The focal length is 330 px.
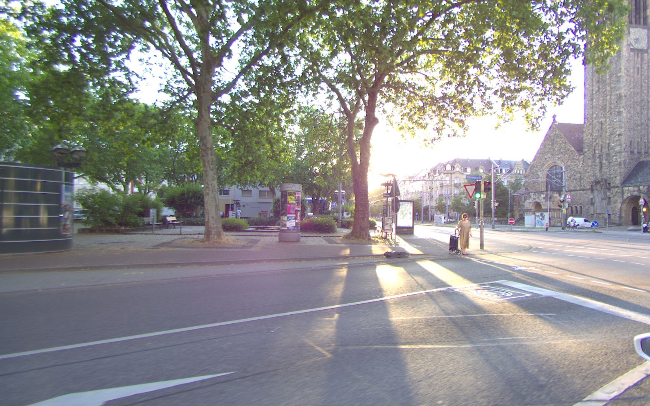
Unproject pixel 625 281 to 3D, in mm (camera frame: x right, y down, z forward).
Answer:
(6504, 1600, 7282)

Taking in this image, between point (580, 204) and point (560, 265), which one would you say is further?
point (580, 204)

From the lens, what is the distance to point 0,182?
10.0 m

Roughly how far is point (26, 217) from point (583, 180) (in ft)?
248

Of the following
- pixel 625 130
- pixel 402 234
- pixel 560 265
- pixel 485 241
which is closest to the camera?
pixel 560 265

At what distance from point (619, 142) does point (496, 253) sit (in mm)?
60303

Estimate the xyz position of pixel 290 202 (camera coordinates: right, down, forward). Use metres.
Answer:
(-1.80, -0.16, 16.37)

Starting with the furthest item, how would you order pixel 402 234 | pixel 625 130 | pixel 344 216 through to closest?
pixel 625 130 → pixel 344 216 → pixel 402 234

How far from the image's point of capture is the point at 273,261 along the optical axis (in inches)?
421

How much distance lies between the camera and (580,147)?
6166cm

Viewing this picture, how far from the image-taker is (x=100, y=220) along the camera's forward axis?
19473 mm

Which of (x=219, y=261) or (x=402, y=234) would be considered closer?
(x=219, y=261)

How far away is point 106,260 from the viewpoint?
32.3 ft

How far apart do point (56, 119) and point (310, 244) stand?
14.1 metres

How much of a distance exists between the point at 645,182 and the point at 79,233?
69.5m

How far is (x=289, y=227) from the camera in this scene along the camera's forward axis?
1634 centimetres

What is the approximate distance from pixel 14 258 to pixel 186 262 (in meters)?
4.78

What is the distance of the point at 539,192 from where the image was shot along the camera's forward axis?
219 ft

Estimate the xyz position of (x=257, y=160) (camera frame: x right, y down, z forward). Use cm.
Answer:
(-443, -270, 2097)

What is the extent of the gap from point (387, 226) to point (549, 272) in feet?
39.0

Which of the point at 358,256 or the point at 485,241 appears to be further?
the point at 485,241

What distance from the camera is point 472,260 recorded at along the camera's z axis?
10858 mm

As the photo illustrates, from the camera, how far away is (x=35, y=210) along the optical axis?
1053 centimetres
